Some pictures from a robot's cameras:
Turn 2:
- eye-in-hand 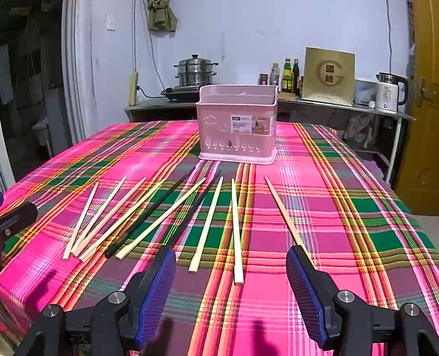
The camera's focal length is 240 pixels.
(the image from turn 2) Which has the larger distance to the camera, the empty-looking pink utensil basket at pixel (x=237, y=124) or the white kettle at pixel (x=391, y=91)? white kettle
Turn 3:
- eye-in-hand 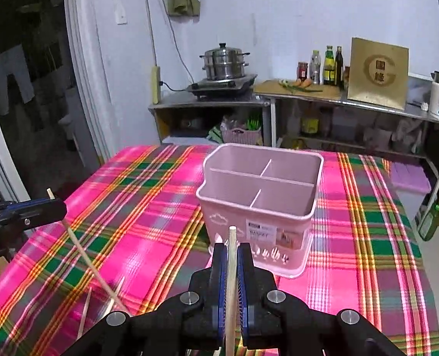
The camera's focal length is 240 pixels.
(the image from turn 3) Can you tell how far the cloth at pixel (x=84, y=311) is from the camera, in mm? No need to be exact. 264
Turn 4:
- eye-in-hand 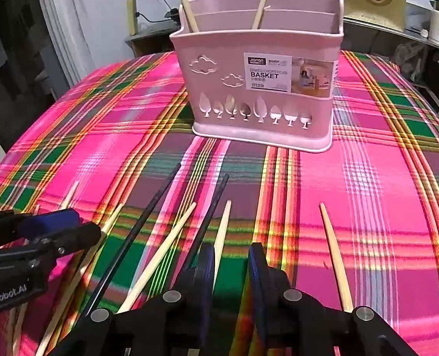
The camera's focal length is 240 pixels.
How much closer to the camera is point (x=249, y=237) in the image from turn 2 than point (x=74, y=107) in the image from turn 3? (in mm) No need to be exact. 1383
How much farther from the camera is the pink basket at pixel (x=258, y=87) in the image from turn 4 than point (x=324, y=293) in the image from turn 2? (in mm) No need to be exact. 114
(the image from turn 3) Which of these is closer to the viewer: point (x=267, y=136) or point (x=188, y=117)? point (x=267, y=136)
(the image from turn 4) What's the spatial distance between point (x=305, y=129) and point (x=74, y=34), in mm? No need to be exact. 1207
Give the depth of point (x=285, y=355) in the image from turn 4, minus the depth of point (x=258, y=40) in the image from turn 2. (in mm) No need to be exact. -1416
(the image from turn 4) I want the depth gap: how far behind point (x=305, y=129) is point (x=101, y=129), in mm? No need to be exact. 101
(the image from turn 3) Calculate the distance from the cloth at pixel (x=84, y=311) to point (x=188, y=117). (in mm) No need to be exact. 1353
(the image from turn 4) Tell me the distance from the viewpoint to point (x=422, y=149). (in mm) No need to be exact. 183
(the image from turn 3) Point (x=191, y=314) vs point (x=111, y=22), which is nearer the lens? point (x=191, y=314)
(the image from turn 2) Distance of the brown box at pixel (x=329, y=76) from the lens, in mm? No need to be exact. 1107
